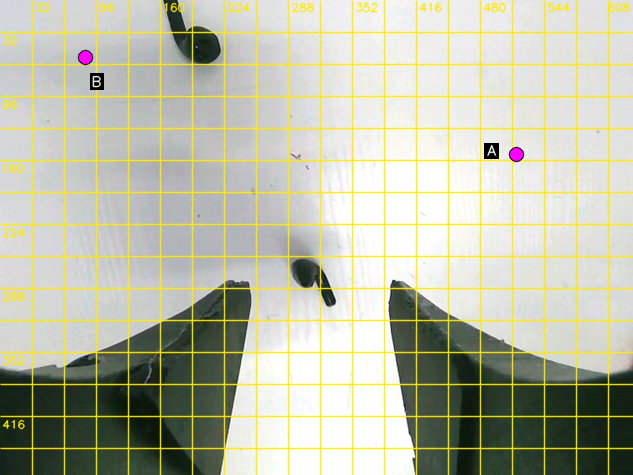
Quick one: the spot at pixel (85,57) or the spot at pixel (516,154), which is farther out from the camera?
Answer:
the spot at pixel (516,154)
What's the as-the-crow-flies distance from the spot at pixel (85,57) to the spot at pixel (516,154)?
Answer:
8.6 in
